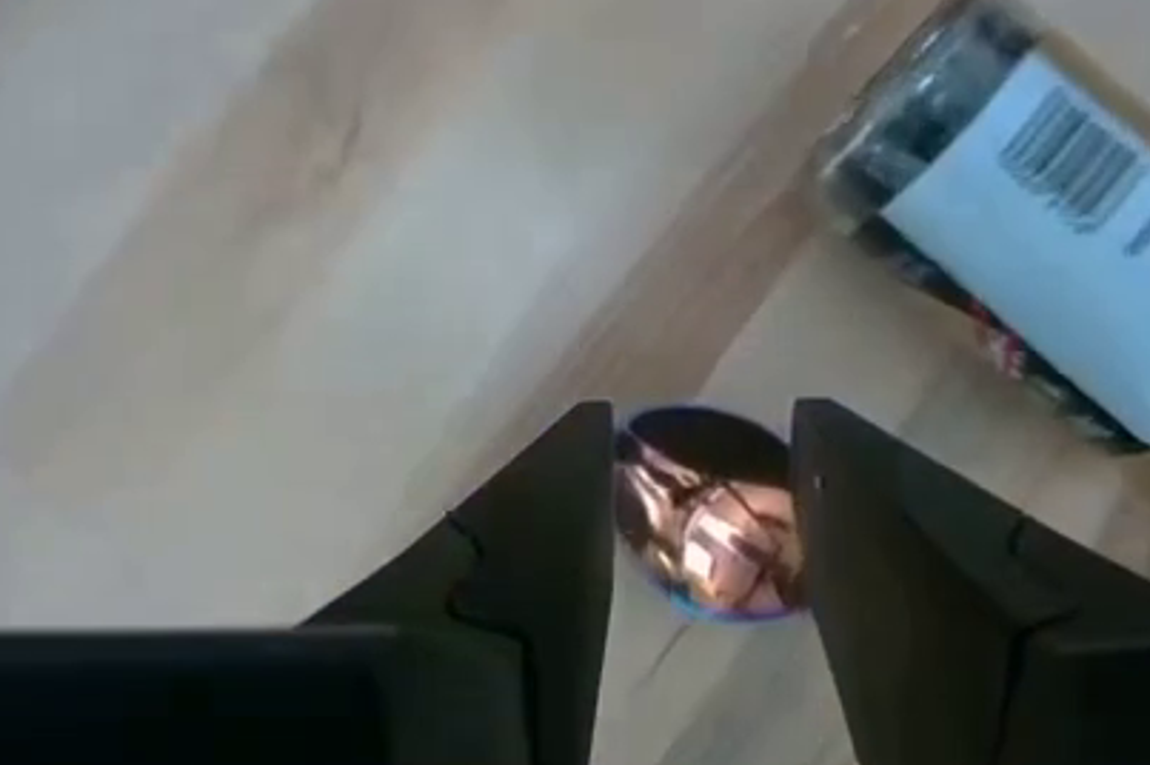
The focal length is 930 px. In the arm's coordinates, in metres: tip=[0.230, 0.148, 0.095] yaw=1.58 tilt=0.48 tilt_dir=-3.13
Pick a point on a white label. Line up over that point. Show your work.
White label: pixel (1111, 255)
Where the gripper would land: (681, 423)
Error right in the picture ≈ 0.074 m
Error up in the picture ≈ 0.029 m
Picture right, in the arm's axes = (cos(yaw), sin(yaw)) = (cos(1.58), sin(1.58)) = (-0.009, 1.000)
Picture up, in the arm's axes = (-sin(yaw), cos(yaw)) = (-1.000, -0.009)
Move = error right * picture right + error up * picture up = 0.074 * (-0.009, 1.000) + 0.029 * (-1.000, -0.009) = (-0.030, 0.074) m
Goal = tip + move = (0.230, 0.148) + (-0.030, 0.074) = (0.200, 0.222) m
Distance to move = sqrt((-0.030)^2 + 0.074^2) = 0.080 m
Lined up before moving (within 0.02 m)? 0.080 >= 0.02, so no
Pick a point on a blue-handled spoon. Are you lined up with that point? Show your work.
Blue-handled spoon: pixel (697, 535)
Where the gripper would land: (681, 423)
Error right in the picture ≈ 0.003 m
Error up in the picture ≈ -0.023 m
Picture right, in the arm's axes = (cos(yaw), sin(yaw)) = (cos(1.58), sin(1.58)) = (-0.009, 1.000)
Picture up, in the arm's axes = (-sin(yaw), cos(yaw)) = (-1.000, -0.009)
Move = error right * picture right + error up * picture up = 0.003 * (-0.009, 1.000) + (-0.023) * (-1.000, -0.009) = (0.023, 0.003) m
Goal = tip + move = (0.230, 0.148) + (0.023, 0.003) = (0.253, 0.151) m
Distance to move = sqrt(0.023^2 + 0.003^2) = 0.023 m
Lined up (within 0.02 m)? 0.023 >= 0.02, so no
